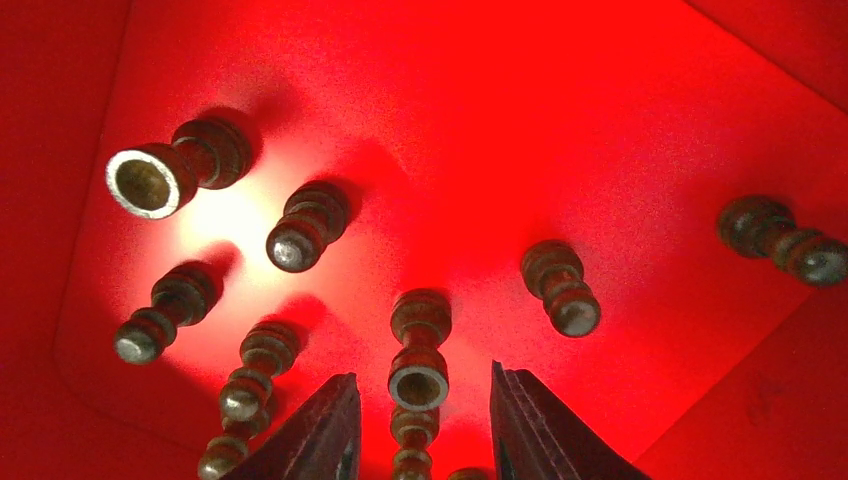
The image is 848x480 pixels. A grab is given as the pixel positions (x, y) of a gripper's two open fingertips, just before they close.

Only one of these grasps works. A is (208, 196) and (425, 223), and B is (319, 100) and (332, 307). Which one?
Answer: B

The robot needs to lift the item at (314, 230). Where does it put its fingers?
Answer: [[321, 270], [323, 151]]

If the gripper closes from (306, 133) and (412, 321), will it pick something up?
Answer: No

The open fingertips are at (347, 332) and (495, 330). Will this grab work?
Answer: Yes

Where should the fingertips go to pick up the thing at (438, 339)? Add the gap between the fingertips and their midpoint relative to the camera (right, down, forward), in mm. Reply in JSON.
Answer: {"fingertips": [[354, 324], [486, 331]], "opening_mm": 36, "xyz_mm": [-1, 22, 115]}

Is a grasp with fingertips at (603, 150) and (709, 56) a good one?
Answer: No

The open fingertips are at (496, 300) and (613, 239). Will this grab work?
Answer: Yes

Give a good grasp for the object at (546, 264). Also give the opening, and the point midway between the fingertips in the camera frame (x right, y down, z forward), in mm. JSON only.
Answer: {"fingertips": [[546, 327], [560, 215]], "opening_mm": 32, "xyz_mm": [32, 8, 110]}

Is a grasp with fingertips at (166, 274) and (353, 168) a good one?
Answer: No

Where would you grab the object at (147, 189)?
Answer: [[189, 258], [240, 31]]

